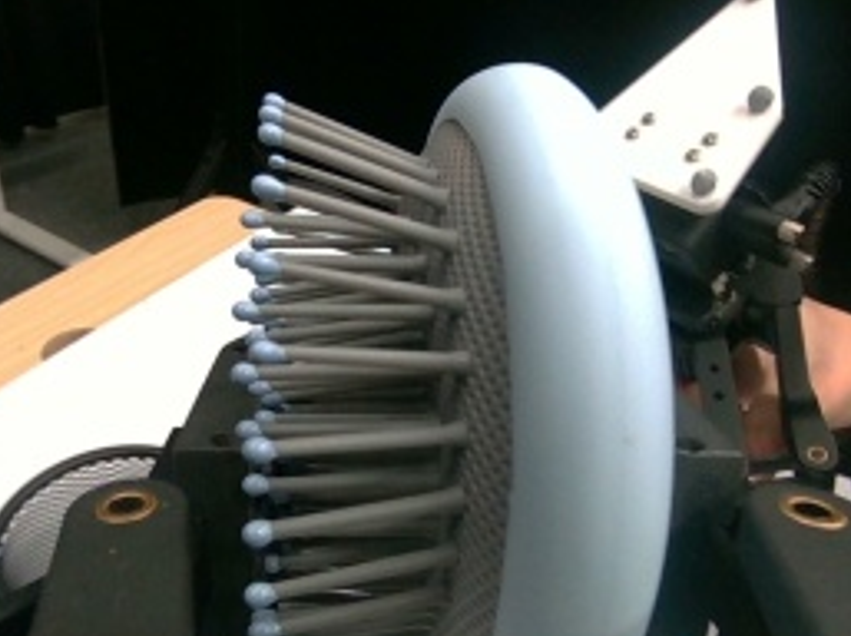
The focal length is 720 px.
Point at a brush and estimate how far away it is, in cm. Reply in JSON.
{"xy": [455, 372], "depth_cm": 7.4}
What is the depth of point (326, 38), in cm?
137.3
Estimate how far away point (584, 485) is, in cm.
6.0
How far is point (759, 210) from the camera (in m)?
0.214
